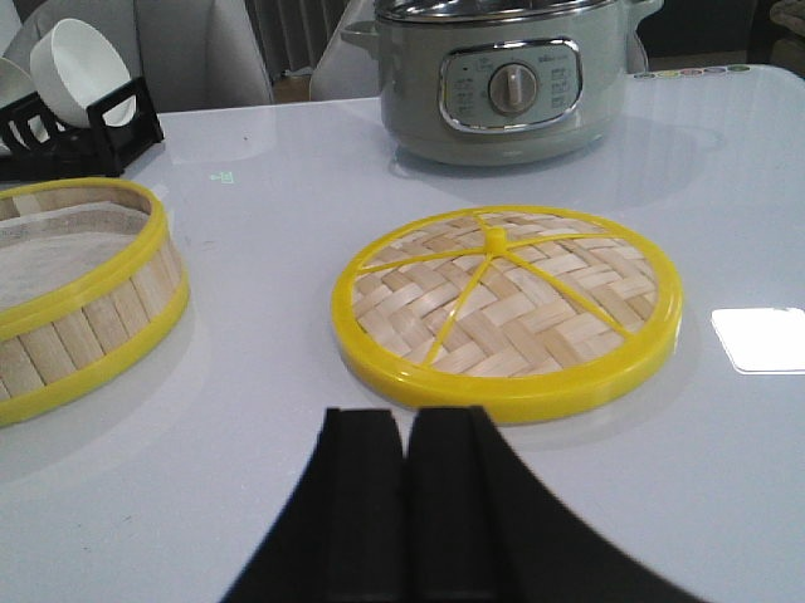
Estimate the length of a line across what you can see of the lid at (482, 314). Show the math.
Physical span ≈ 20.7 cm
Endpoints: (332, 314), (679, 314)
Span in pixels = 679 − 332 = 347 px
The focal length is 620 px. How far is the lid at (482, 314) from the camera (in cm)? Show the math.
Depth = focal length × physical span / span in pixels = 620 × 20.7 / 347 = 37.0 cm
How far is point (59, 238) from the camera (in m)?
0.506
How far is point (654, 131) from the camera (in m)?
0.644
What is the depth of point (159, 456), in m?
0.334
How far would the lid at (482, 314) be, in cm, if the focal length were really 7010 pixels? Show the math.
Depth = focal length × physical span / span in pixels = 7010 × 20.7 / 347 = 418.2 cm
